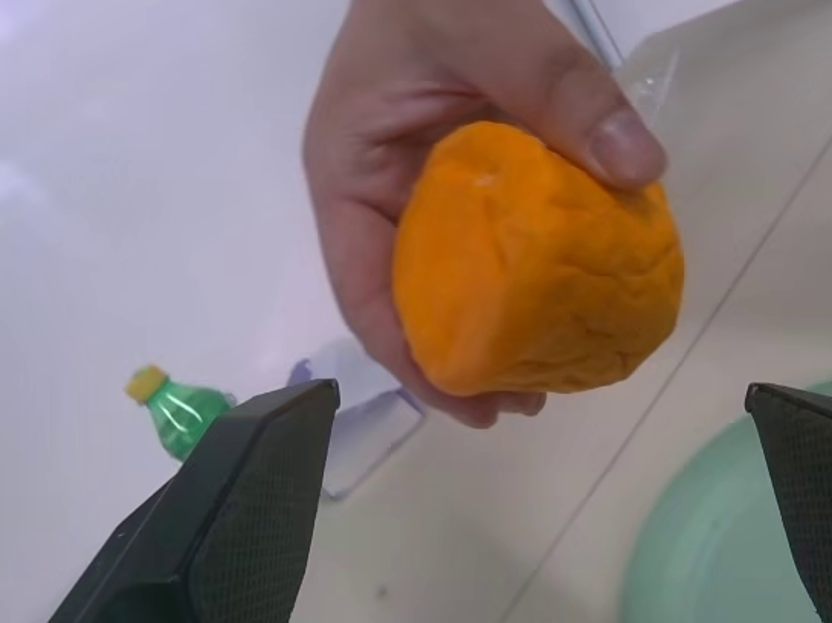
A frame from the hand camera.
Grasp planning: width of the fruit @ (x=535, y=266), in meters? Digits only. 0.068
